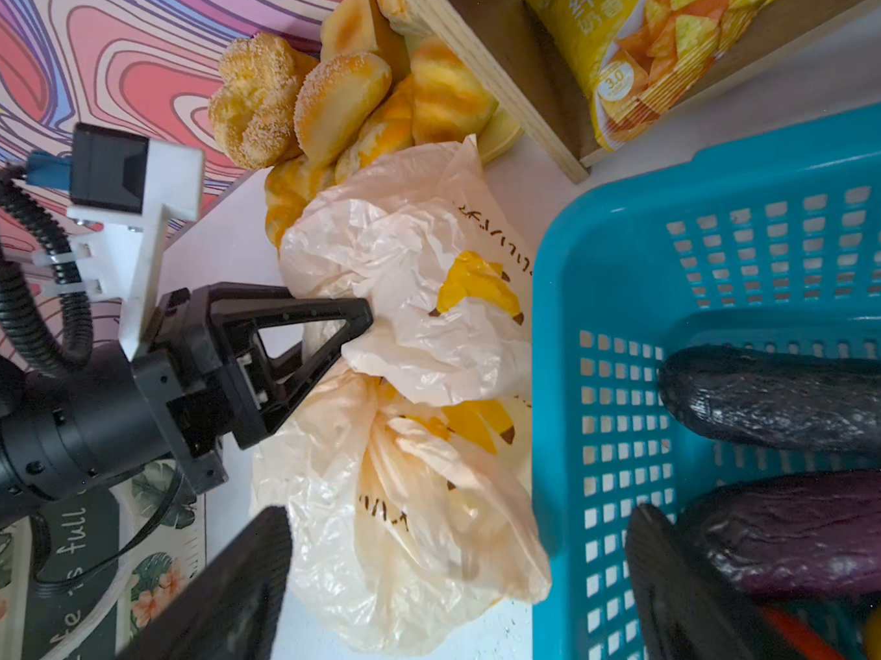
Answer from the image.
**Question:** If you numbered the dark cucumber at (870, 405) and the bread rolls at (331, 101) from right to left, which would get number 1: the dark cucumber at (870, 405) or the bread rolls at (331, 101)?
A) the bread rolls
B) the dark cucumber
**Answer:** B

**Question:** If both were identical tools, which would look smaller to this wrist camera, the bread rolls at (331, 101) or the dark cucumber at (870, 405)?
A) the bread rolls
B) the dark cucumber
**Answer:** A

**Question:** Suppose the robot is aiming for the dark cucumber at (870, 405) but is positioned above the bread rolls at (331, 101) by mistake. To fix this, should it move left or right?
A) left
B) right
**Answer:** B

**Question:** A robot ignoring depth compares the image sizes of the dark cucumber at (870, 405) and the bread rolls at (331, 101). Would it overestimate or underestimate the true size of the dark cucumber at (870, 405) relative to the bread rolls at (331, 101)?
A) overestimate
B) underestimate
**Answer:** A

